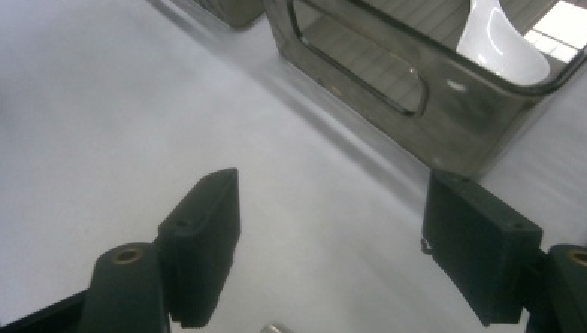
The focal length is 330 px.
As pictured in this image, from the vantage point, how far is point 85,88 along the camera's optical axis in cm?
24.4

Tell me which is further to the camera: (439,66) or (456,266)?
(439,66)

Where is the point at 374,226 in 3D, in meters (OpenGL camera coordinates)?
(0.040, -0.030, -0.159)

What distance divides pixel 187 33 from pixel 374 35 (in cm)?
17.6

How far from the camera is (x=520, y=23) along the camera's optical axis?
0.196 m

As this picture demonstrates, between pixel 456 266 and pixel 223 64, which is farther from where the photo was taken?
pixel 223 64

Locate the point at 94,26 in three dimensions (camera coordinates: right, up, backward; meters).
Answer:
(-0.167, 0.118, -0.277)

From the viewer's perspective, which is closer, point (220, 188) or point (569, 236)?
point (220, 188)

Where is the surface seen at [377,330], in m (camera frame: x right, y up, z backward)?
(0.036, -0.071, -0.139)

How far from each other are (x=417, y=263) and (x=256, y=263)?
0.253ft

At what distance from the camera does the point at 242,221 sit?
0.173 metres

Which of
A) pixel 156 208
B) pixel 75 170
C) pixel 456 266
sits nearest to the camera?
pixel 456 266

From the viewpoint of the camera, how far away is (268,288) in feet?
0.510

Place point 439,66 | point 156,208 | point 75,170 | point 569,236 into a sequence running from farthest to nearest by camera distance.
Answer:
point 75,170
point 156,208
point 569,236
point 439,66

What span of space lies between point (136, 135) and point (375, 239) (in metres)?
0.163

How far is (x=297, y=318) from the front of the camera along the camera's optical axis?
0.147m

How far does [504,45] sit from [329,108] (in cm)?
10.0

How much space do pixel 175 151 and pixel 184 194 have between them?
3.1cm

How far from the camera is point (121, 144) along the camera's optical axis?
8.40 inches

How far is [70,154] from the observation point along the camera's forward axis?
21.8 cm

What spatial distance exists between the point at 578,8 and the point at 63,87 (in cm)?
35.5

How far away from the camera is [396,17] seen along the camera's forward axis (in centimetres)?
21.7

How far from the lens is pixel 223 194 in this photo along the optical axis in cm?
8.5
